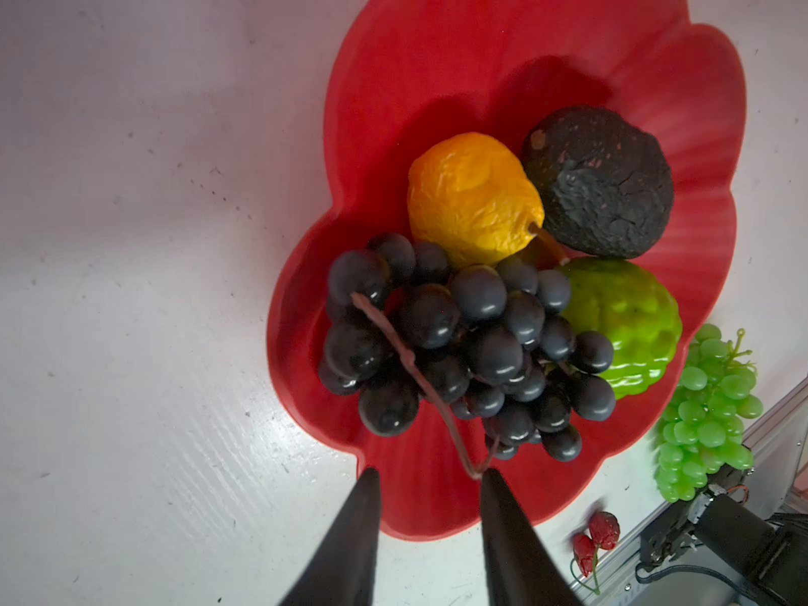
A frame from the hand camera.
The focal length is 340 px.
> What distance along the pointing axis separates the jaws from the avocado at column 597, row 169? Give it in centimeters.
8.0
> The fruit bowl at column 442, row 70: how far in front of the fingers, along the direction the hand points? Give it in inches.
3.2
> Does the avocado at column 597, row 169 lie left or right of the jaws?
right
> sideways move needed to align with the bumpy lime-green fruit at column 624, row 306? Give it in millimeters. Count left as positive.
-92
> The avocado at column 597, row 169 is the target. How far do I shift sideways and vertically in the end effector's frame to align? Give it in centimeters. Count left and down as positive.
(-6.9, -7.0)
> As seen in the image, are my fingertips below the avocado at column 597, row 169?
yes
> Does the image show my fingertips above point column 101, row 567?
yes
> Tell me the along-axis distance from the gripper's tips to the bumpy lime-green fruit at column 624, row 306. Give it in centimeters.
7.7
